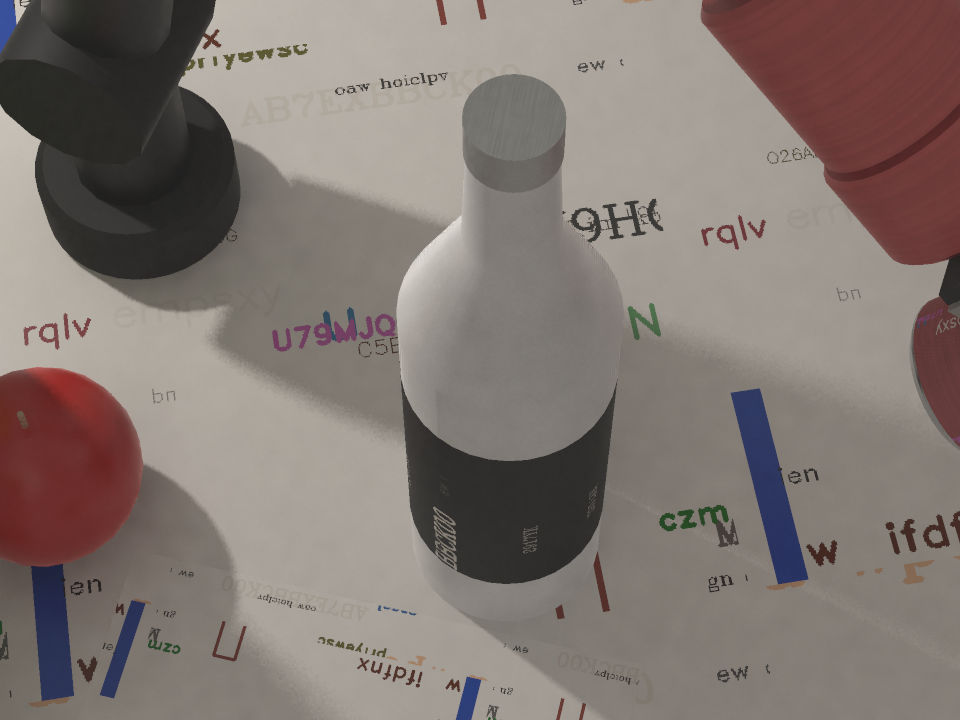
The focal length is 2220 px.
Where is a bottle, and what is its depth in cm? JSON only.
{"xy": [509, 371], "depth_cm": 71.0}
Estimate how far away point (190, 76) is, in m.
1.01
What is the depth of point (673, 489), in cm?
91.3
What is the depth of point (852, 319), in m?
0.95
